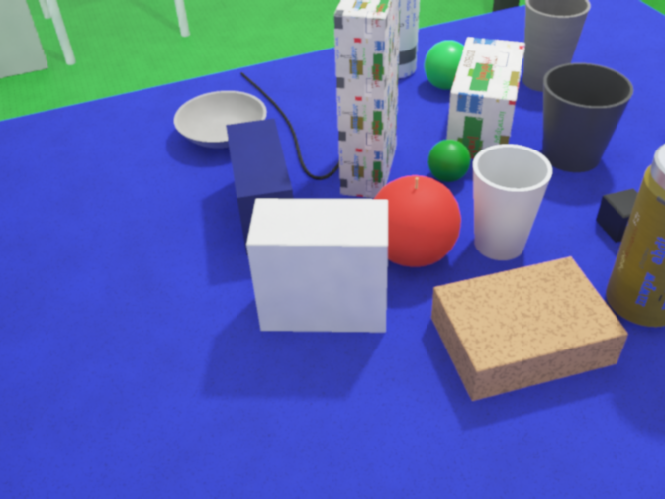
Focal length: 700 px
Any idea how far the box at (485, 94) is from the block at (256, 166) (centimeters)? Return JSON. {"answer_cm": 24.1}
How far away from the viewer does the box at (485, 94) sit (centimeters)? Return JSON. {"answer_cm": 69.4}
Depth to the point at (620, 287), please. Measure in centimeters. Return JSON. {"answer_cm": 56.1}
depth from camera for the block at (256, 166)
Measure in centimeters. Return JSON. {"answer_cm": 63.6}
Any idea how far the point at (532, 64) is from the point at (474, 122) (centimeters)? Return JSON. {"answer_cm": 16.4}
